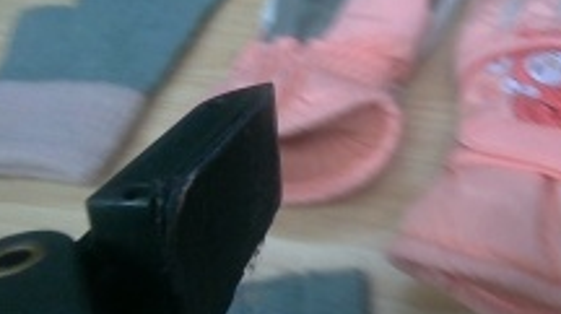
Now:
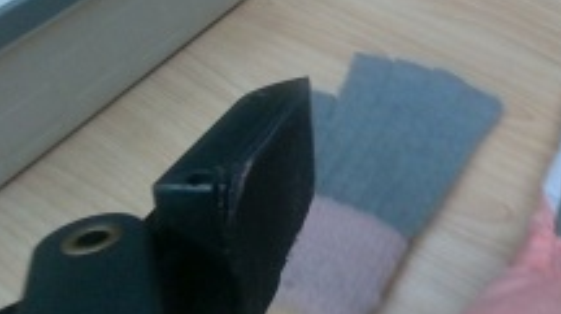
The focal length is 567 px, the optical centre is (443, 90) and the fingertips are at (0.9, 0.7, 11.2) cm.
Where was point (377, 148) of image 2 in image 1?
[109, 33]
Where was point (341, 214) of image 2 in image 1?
[75, 88]
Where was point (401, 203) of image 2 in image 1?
[135, 68]
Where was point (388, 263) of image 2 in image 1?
[126, 116]
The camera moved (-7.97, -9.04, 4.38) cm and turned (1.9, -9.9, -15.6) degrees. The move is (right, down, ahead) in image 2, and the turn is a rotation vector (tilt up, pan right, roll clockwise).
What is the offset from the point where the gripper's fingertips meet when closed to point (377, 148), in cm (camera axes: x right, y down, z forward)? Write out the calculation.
Same point in image 1: (109, 33)
Lens distortion: small
With the camera's turn undone = (109, 33) rotated by (-1.9, 9.9, 15.6) degrees = (252, -13)
Shift in y = -13 - 148 = -161 px
Pixels from centre = -13 - 90 = -103 px
Depth = (focal length * move down - pixels from centre * move ahead) / shift = (567 * (-9.04) - (-103) * 4.38) / (-161) = (-5125.68 - (-451.14)) / (-161) = -4674.54 / (-161) = 29.0 cm
Right of the camera = (x - centre x) * depth / focal length = (377 - 443) * 29.0 / 567 = -3.4 cm
Down from the camera = (y - centre y) * depth / focal length = (148 - 90) * 29.0 / 567 = 3.0 cm
From the fingertips = (right, down, depth) - fingertips = (-3.4, 3.0, 29.0) - (0.9, 0.7, 11.2) = (-4.3, 2.3, 17.8) cm
Between the fingers? no
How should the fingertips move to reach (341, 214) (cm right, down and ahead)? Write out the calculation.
Same point in image 1: (75, 88)
Lens distortion: small
With the camera's turn undone = (75, 88) rotated by (-1.9, 9.9, 15.6) degrees = (211, 28)
Shift in y = 28 - 214 = -186 px
Pixels from centre = 28 - 90 = -62 px
Depth = (focal length * move down - pixels from centre * move ahead) / shift = (567 * (-9.04) - (-62) * 4.38) / (-186) = (-5125.68 - (-271.56)) / (-186) = -4854.12 / (-186) = 26.1 cm
Right of the camera = (x - centre x) * depth / focal length = (341 - 443) * 26.1 / 567 = -4.7 cm
Down from the camera = (y - centre y) * depth / focal length = (214 - 90) * 26.1 / 567 = 5.7 cm
From the fingertips = (right, down, depth) - fingertips = (-4.7, 5.7, 26.1) - (0.9, 0.7, 11.2) = (-5.6, 5.0, 14.9) cm
Between the fingers? no
